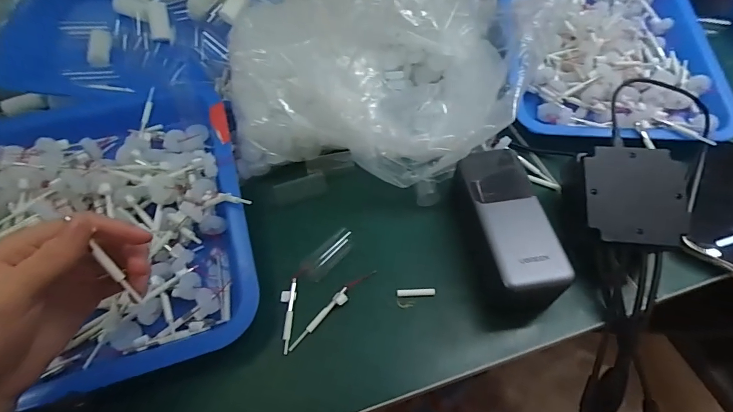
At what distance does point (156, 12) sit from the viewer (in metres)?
0.460

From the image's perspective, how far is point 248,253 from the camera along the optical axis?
30.7cm

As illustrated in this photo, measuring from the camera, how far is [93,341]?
0.293 metres

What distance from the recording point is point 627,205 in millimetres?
300

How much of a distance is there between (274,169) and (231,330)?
0.173 metres

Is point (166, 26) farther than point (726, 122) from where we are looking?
Yes

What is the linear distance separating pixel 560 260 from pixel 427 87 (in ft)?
0.850

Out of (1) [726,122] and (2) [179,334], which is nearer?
(2) [179,334]

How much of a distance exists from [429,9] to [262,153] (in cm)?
22.5

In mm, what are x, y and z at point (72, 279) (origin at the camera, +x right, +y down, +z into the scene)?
(-165, 41, 217)

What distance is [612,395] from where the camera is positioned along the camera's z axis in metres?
0.309

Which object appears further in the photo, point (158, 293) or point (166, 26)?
point (166, 26)

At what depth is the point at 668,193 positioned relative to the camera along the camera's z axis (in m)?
0.297

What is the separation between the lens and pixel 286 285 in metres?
0.326

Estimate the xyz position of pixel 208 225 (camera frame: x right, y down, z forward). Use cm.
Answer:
(-13.7, 1.7, 33.5)

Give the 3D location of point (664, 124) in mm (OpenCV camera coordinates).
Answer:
(297, -82, 386)

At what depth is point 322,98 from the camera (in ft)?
1.230

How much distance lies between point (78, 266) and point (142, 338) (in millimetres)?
102

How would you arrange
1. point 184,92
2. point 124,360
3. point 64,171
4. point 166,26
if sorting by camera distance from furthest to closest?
point 166,26 > point 184,92 > point 64,171 > point 124,360

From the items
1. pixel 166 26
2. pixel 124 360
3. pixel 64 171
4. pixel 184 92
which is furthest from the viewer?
pixel 166 26

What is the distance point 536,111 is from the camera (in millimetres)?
424

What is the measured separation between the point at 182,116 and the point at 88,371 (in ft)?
0.756

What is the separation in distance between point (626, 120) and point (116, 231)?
447 millimetres
